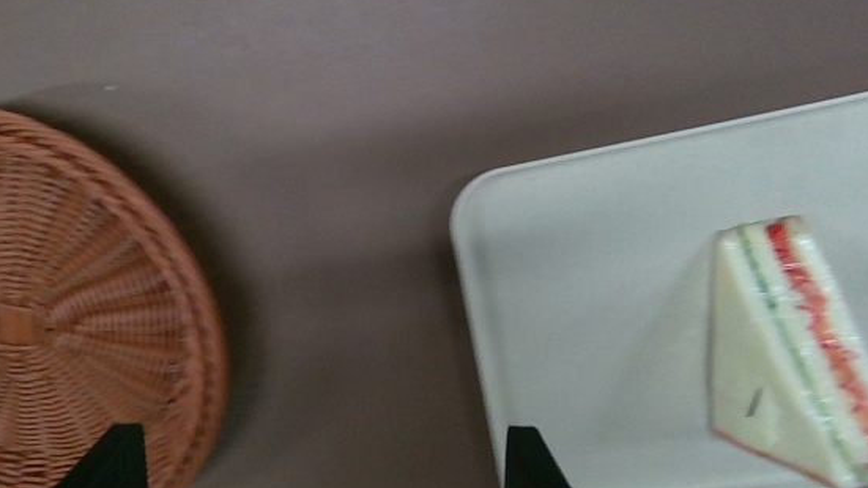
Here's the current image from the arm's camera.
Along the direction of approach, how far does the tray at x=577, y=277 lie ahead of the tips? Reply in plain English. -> Counting only the direction the gripper points, the tray is ahead of the jaw tips by 22.2 cm.
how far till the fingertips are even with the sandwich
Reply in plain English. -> The forward distance from the fingertips along the approach axis to the sandwich is 16.5 cm.
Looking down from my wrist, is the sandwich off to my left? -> No.
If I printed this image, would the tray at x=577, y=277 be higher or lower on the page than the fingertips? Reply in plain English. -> In the image, the tray at x=577, y=277 appears higher than the fingertips.
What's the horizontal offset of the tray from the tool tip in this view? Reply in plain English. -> Taken left-right from the claw, the tray is located 14.0 cm right.
